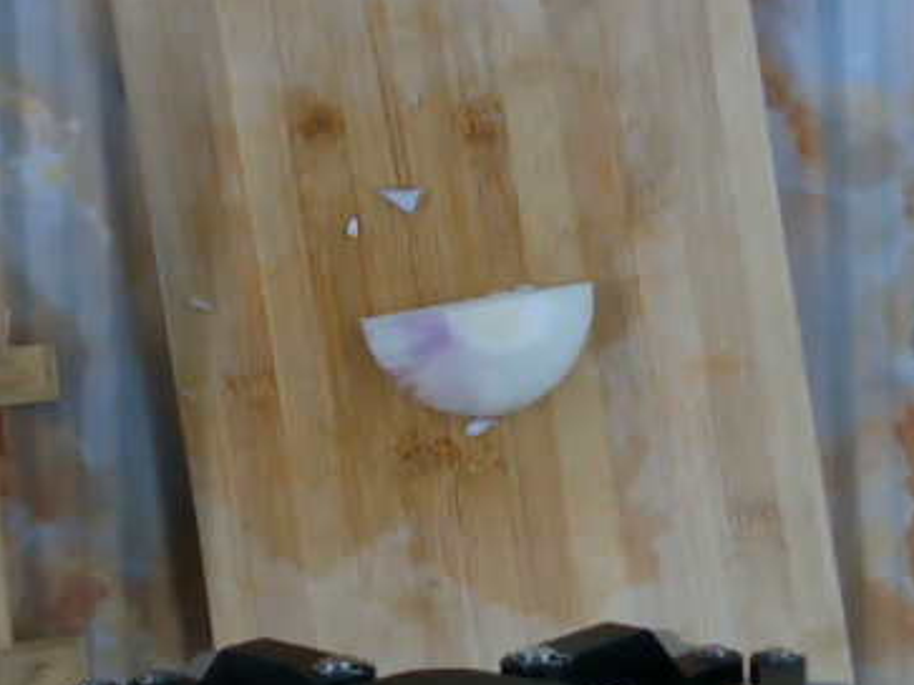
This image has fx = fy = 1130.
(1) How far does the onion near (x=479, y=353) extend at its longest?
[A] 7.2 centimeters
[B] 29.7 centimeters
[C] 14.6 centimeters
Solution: A
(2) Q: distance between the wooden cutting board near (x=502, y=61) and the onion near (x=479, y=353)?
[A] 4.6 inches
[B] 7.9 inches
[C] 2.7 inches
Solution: A
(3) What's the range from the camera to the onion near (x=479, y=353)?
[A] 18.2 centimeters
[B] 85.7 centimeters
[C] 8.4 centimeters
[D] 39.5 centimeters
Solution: D
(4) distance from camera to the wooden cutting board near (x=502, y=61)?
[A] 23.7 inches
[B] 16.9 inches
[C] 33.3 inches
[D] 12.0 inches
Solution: B
